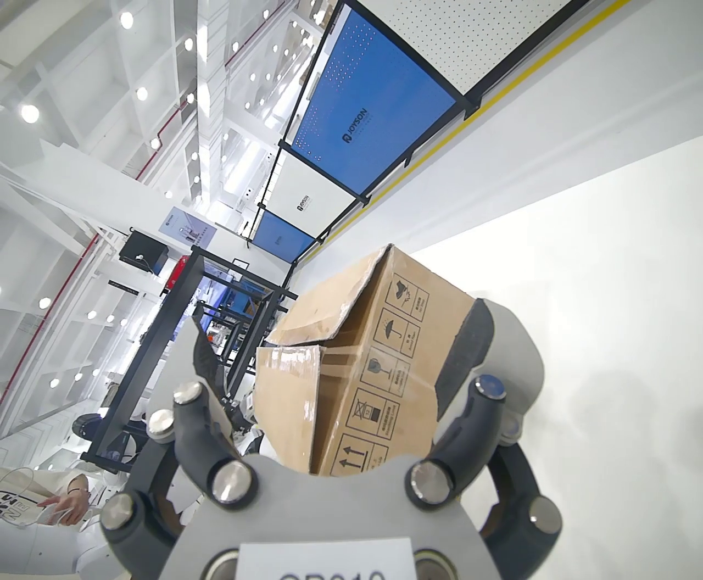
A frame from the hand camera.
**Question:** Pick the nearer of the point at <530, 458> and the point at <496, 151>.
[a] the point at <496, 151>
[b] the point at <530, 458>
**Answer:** b

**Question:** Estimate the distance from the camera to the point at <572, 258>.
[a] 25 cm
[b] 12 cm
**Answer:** a

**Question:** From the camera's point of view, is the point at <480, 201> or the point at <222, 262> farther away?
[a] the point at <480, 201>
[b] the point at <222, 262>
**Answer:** a

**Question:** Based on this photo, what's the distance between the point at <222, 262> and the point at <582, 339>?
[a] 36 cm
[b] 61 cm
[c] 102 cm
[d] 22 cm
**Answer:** c

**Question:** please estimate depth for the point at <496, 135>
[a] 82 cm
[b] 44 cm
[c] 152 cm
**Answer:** c

